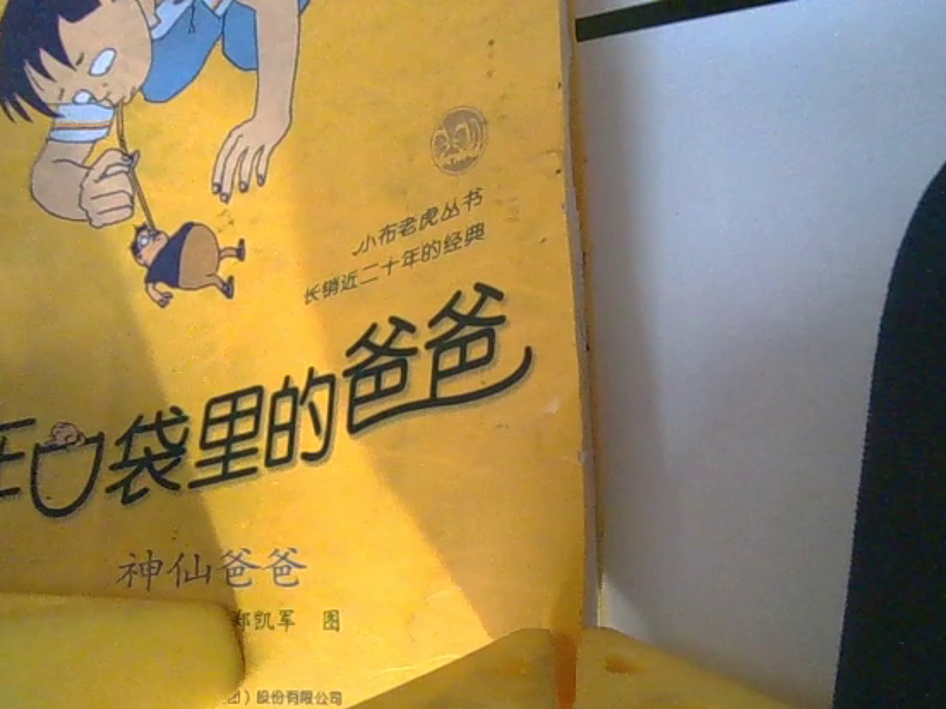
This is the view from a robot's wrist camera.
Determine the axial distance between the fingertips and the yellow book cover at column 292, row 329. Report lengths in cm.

4.2 centimeters

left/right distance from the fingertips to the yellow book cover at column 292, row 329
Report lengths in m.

0.046 meters to the left

